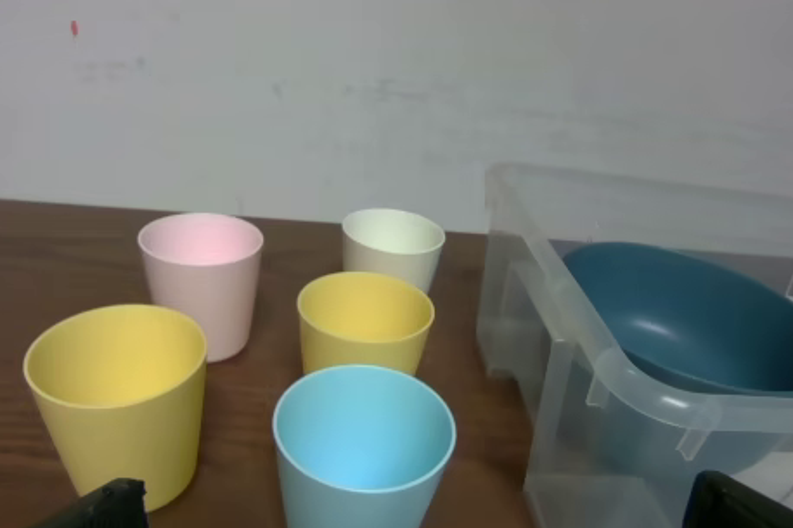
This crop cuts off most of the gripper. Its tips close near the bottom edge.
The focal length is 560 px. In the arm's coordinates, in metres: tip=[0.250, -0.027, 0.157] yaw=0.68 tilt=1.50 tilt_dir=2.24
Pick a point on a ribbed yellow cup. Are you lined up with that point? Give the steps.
Ribbed yellow cup: at (115, 364)
Going straight down, the gripper lands: below the picture
Gap right in the picture ~ -0.133 m
Gap up in the picture ~ 0.172 m
Picture right, in the arm's axes = (cos(yaw), sin(yaw)) = (cos(0.68), sin(0.68)) = (0.778, 0.629)
Picture up, in the arm's axes = (-sin(yaw), cos(yaw)) = (-0.629, 0.778)
Move = gap right * picture right + gap up * picture up = -0.133 * (0.778, 0.629) + 0.172 * (-0.629, 0.778) = (-0.212, 0.050) m
Goal = tip + move = (0.250, -0.027) + (-0.212, 0.050) = (0.038, 0.023) m
Distance to move = sqrt((-0.212)**2 + 0.050**2) = 0.218 m
Lined up (within 0.02 m)? 0.218 >= 0.02, so no
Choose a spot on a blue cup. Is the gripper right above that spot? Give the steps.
Blue cup: at (364, 424)
Going straight down, the gripper lands: below the picture
Gap right in the picture ~ 0.000 m
Gap up in the picture ~ 0.144 m
Picture right, in the arm's axes = (cos(yaw), sin(yaw)) = (cos(0.68), sin(0.68)) = (0.778, 0.629)
Picture up, in the arm's axes = (-sin(yaw), cos(yaw)) = (-0.629, 0.778)
Move = gap right * picture right + gap up * picture up = 0.000 * (0.778, 0.629) + 0.144 * (-0.629, 0.778) = (-0.091, 0.112) m
Goal = tip + move = (0.250, -0.027) + (-0.091, 0.112) = (0.159, 0.085) m
Distance to move = sqrt((-0.091)**2 + 0.112**2) = 0.144 m
Lined up (within 0.02 m)? 0.144 >= 0.02, so no
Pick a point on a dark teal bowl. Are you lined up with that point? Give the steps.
Dark teal bowl: at (707, 329)
Going straight down, the gripper lands: below the picture
Gap right in the picture ~ 0.237 m
Gap up in the picture ~ 0.273 m
Picture right, in the arm's axes = (cos(yaw), sin(yaw)) = (cos(0.68), sin(0.68)) = (0.778, 0.629)
Picture up, in the arm's axes = (-sin(yaw), cos(yaw)) = (-0.629, 0.778)
Move = gap right * picture right + gap up * picture up = 0.237 * (0.778, 0.629) + 0.273 * (-0.629, 0.778) = (0.013, 0.361) m
Goal = tip + move = (0.250, -0.027) + (0.013, 0.361) = (0.263, 0.334) m
Distance to move = sqrt(0.013**2 + 0.361**2) = 0.361 m
Lined up (within 0.02 m)? 0.361 >= 0.02, so no
